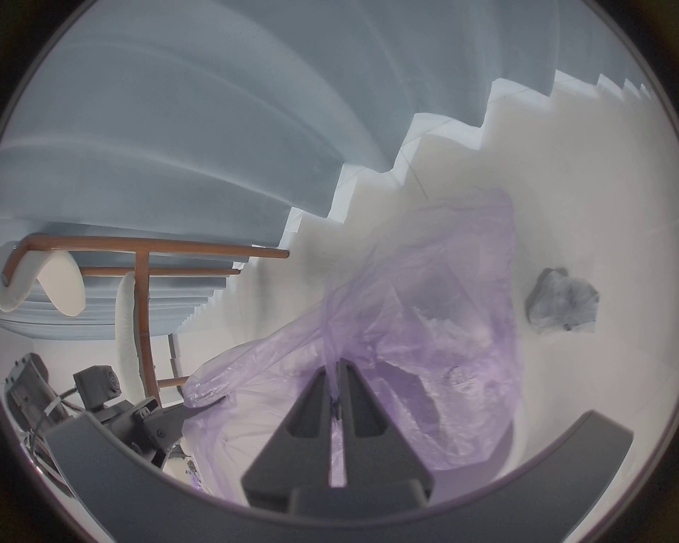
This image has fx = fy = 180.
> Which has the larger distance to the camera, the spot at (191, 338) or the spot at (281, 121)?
The spot at (191, 338).
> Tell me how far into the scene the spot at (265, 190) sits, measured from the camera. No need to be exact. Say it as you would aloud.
Two hundred eighty-six millimetres.
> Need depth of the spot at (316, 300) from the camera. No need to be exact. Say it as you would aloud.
Four hundred eighty-two millimetres.
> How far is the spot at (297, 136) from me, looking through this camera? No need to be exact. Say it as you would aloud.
Two hundred seventy-four millimetres.
